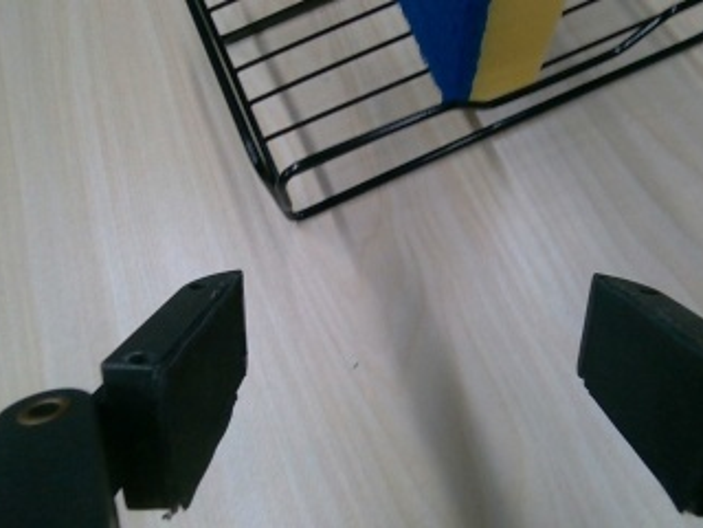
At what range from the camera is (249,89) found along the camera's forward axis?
22.6 cm

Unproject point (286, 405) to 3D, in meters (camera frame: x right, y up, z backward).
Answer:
(-0.024, -0.052, -0.176)

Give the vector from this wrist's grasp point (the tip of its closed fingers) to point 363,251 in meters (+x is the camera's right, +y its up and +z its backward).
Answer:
(-0.007, 0.011, -0.079)

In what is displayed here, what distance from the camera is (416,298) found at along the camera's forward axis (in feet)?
0.60

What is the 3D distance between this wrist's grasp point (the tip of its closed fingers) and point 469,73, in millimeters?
79

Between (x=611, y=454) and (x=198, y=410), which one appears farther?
(x=611, y=454)

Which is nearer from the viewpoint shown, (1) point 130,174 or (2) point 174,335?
(2) point 174,335

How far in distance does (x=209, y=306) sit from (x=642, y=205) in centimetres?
17.1

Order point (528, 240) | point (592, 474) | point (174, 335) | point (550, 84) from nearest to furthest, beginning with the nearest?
point (174, 335) < point (592, 474) < point (528, 240) < point (550, 84)

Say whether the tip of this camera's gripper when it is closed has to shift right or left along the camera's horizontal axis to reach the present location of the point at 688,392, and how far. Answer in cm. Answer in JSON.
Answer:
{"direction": "right", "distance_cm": 3.7}

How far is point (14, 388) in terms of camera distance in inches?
7.64

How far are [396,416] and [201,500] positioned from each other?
7.5 cm

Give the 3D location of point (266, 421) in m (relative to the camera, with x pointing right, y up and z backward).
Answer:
(-0.031, -0.057, -0.175)

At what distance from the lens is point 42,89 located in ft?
0.81

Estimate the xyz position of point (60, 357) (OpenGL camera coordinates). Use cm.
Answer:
(-11.8, -3.8, -19.6)

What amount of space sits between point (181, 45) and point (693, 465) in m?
0.26

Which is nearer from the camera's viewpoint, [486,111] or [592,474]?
[592,474]

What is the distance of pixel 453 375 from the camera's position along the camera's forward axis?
0.561ft

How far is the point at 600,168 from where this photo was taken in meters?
0.19

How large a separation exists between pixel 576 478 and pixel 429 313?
0.240ft

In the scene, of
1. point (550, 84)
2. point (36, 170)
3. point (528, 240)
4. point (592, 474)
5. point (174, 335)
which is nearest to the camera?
point (174, 335)

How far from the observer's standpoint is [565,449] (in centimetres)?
15.7

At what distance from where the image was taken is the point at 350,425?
0.17 m

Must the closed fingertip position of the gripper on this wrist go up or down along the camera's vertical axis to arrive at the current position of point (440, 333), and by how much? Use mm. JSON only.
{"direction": "down", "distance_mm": 19}

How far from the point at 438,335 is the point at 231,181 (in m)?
0.11

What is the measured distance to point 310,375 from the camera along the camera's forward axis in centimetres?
17.9

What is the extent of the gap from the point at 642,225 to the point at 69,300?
233 millimetres
